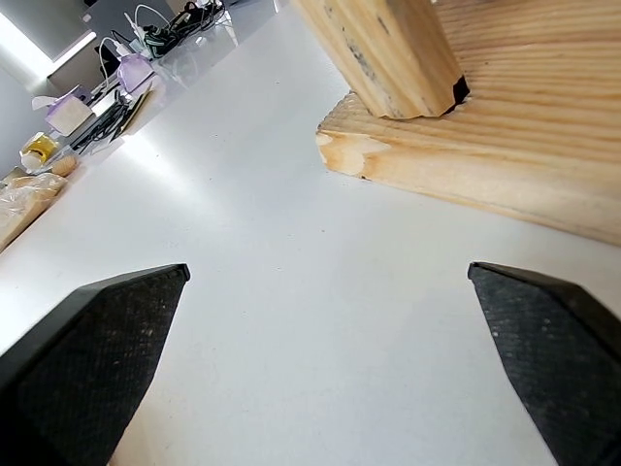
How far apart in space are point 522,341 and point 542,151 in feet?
0.209

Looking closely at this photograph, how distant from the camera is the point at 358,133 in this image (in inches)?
5.89

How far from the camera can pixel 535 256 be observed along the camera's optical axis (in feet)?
0.326

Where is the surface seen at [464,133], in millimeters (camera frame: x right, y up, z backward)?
(58, 47, -118)

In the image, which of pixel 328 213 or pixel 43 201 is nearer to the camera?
pixel 328 213

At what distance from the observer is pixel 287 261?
0.497 ft

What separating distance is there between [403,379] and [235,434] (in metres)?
0.065

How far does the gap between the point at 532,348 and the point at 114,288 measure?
98 millimetres

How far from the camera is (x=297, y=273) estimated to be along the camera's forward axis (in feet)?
0.472

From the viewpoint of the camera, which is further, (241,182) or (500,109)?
(241,182)

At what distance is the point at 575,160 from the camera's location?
8.9cm

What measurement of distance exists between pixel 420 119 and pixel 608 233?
3.23 inches

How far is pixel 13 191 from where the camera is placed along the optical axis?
0.447 m

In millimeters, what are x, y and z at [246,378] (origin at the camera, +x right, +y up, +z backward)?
(-30, -52, -122)

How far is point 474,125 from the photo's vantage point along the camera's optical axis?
117 mm

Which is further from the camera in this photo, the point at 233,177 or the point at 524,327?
the point at 233,177

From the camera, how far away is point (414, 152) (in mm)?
130
